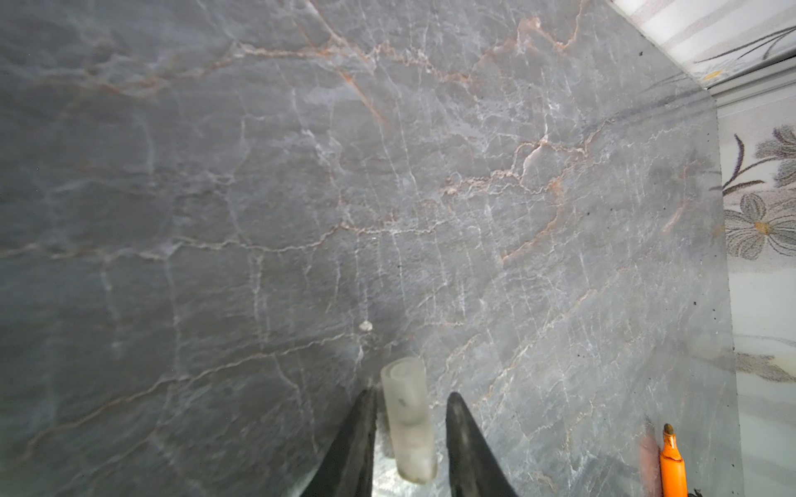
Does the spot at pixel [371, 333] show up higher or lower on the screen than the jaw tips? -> In the photo, the spot at pixel [371, 333] appears higher than the jaw tips.
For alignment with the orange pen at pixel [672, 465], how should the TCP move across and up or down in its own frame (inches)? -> The gripper should go 8.8 inches right and 6.7 inches down.
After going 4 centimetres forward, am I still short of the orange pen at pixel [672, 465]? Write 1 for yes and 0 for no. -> 1
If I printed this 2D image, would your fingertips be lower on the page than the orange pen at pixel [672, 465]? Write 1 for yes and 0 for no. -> 0.
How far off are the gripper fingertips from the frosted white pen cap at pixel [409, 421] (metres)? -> Estimated at 0.006 metres.
